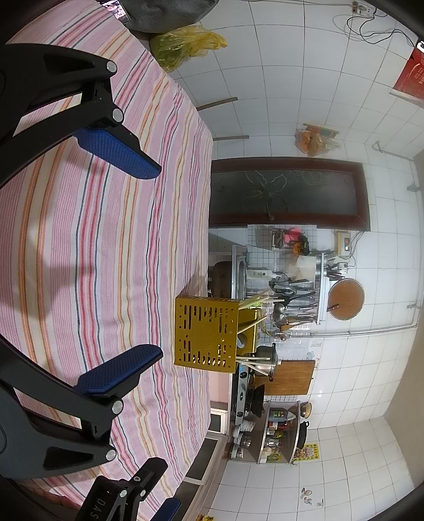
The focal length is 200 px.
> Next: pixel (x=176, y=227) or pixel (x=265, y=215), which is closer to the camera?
Pixel (x=176, y=227).
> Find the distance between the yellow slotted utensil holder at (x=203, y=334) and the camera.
That's 38.1 centimetres.
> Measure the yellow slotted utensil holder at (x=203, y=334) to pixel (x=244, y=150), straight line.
Roughly 175.0 centimetres.
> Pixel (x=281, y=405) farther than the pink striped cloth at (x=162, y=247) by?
The gap is 128.3 centimetres.
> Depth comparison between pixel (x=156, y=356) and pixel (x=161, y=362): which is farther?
Pixel (x=161, y=362), it's more distant.
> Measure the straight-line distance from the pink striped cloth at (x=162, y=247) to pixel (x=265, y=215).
Around 143.7 centimetres.
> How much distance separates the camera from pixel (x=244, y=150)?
165.3 centimetres, roughly.
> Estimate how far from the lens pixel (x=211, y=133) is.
Close to 157.1 centimetres.
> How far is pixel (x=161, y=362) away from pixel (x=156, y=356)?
Close to 27.7 centimetres.
